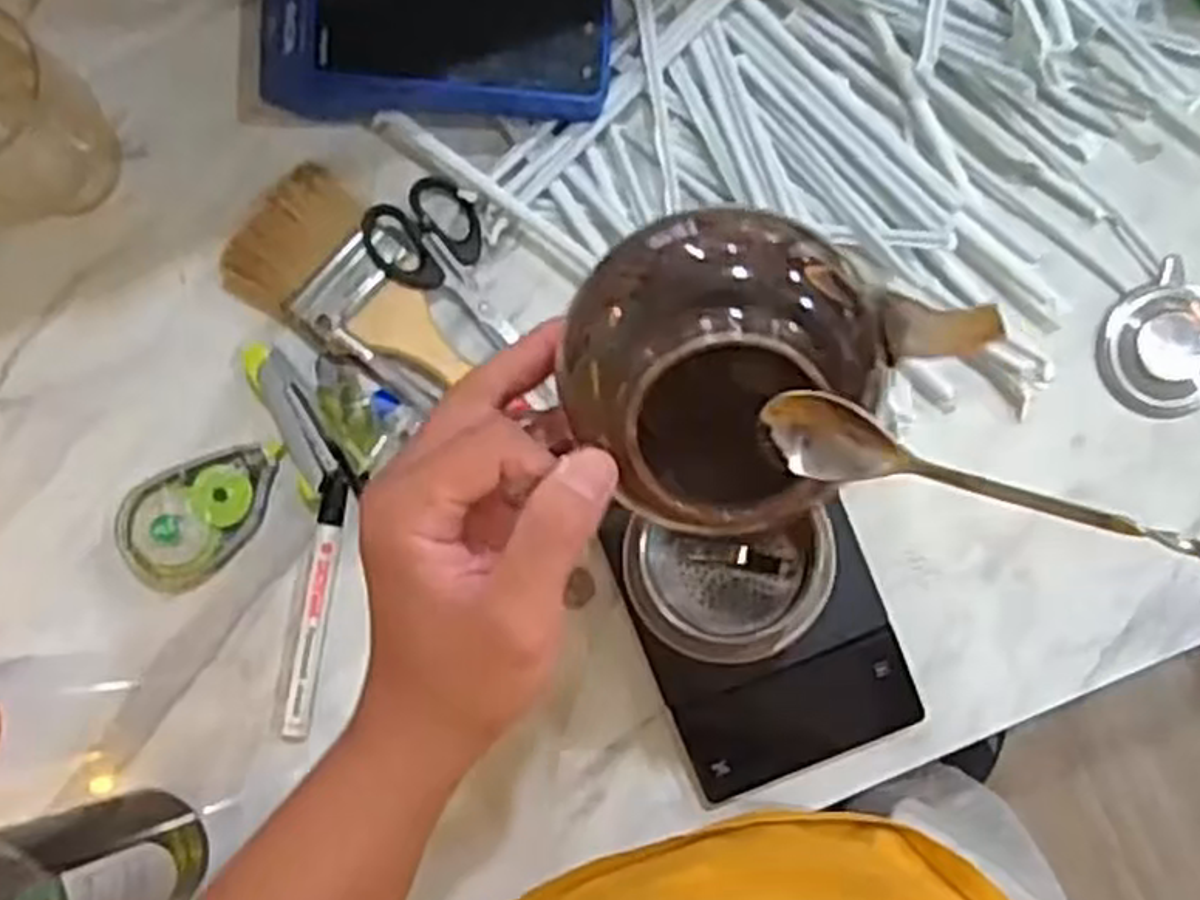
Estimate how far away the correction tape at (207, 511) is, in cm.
61.5
